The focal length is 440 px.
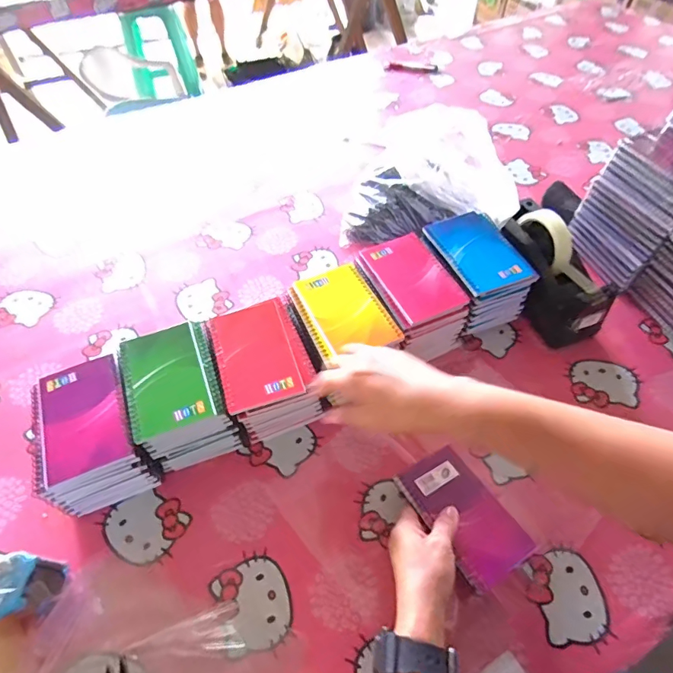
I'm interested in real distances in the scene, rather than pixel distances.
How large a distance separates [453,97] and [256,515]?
38.74 inches

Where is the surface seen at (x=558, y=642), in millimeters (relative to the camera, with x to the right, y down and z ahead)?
(206, 284, 409)

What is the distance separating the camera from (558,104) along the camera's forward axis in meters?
0.97

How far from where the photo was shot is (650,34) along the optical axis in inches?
47.88

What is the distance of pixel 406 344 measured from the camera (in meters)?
0.54

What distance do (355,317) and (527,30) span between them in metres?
1.25

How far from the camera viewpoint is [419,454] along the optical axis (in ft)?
1.66

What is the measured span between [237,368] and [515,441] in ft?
0.94

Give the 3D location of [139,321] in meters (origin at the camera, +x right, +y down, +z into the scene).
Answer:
(-0.281, -0.021, 0.629)

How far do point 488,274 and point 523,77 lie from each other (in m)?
0.80

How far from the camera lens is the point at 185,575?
44.4 centimetres

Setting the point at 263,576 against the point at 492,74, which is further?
the point at 492,74

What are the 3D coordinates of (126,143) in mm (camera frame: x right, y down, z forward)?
(-493, -454, 1036)

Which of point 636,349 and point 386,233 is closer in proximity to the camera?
point 636,349

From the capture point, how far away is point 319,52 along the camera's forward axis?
7.209 ft

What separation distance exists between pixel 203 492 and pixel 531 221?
53.9cm

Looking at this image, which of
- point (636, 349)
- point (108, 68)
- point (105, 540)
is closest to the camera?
point (105, 540)

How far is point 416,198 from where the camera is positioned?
2.185ft

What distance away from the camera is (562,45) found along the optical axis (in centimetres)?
115.9

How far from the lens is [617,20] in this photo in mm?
1272

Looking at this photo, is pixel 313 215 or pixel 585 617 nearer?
pixel 585 617

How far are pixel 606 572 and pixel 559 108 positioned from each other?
0.93 m

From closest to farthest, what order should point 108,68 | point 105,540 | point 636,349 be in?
point 105,540, point 636,349, point 108,68
